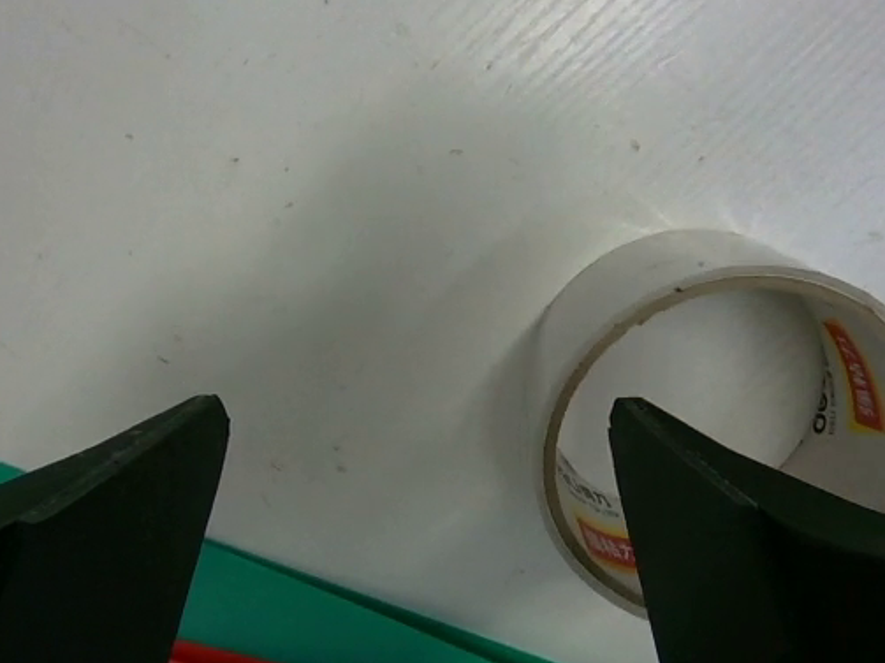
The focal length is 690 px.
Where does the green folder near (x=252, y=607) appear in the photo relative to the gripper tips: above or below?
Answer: Below
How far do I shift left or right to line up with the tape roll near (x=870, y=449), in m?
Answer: 0.107 m right
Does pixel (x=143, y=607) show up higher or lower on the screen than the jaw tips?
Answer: Lower
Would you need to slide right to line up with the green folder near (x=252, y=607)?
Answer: No
